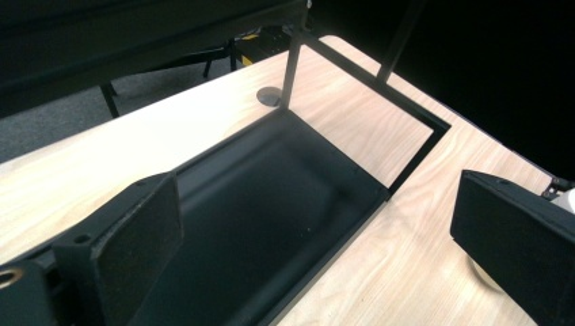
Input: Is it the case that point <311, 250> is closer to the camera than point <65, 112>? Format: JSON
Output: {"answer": true}
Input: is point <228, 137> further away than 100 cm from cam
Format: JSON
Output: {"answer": false}
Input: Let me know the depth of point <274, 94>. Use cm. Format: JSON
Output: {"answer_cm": 48.7}
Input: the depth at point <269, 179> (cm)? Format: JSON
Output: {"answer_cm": 37.5}
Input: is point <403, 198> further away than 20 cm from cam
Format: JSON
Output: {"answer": true}
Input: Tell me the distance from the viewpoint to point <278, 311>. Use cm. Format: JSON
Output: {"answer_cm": 28.2}
